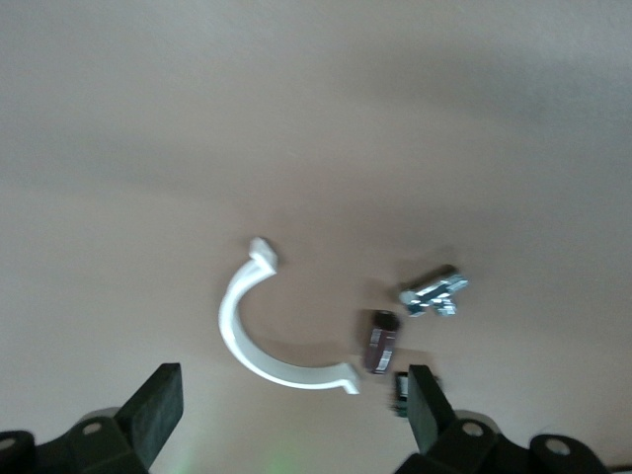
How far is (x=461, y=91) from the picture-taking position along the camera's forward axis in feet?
0.91

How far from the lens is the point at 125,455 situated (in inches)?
3.42

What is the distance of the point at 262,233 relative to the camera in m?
0.35

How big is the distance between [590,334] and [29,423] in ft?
2.26

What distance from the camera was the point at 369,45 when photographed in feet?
0.88

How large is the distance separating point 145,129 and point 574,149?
33.8 cm

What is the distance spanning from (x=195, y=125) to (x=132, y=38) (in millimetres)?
72

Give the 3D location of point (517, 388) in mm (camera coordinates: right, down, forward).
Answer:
(222, 164, 424)

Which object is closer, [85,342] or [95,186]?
[95,186]

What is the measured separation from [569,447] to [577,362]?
0.38 metres

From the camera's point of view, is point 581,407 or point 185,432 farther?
point 185,432

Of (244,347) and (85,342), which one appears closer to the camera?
(244,347)

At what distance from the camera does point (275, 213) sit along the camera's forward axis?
33.6cm

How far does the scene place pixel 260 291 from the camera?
1.240ft

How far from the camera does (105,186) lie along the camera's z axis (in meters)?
0.33

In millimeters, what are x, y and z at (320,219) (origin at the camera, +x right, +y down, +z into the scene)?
(1, -19, 336)

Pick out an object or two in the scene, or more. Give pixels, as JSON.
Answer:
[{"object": "half ring", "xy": [236, 342]}]

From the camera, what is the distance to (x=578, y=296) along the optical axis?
0.36m
